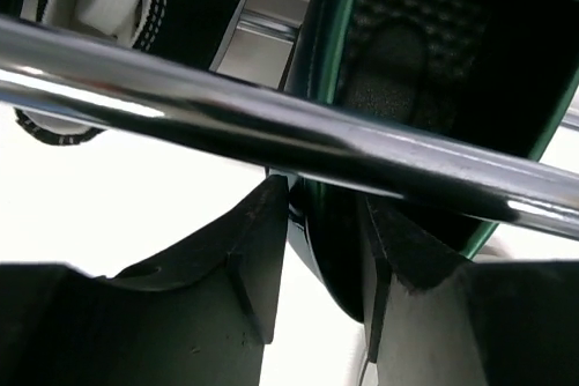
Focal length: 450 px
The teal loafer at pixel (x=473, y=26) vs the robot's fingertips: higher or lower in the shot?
Higher.
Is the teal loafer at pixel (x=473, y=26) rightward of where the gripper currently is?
Yep.
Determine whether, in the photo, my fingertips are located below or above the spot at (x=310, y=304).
Above.
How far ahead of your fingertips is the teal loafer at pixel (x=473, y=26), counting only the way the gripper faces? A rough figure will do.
Around 11 cm.
